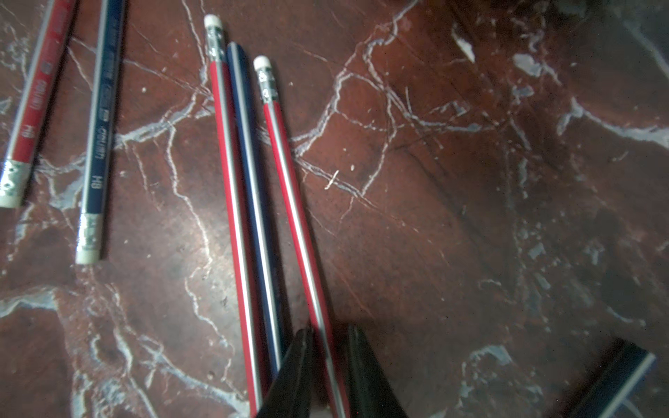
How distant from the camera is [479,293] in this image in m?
0.10

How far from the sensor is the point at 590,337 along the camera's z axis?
9.6 cm

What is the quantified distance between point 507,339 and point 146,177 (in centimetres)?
16.8

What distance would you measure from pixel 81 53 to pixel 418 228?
170 millimetres

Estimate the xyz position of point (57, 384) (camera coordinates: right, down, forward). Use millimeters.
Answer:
(-118, 72, 102)

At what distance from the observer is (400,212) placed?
101 mm

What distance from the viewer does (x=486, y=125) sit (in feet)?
0.33

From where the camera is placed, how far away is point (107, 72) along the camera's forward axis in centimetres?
10.2

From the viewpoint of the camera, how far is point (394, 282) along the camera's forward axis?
3.91 inches

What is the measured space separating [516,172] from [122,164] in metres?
0.17

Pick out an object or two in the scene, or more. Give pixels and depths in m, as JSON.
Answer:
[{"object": "red marble tabletop", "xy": [470, 217], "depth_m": 0.100}]

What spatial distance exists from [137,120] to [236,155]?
0.05 m

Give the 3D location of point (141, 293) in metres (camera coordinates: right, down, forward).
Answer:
(-0.082, 0.036, 0.102)

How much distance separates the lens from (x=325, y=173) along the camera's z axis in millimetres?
102

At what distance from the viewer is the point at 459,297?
3.88 inches
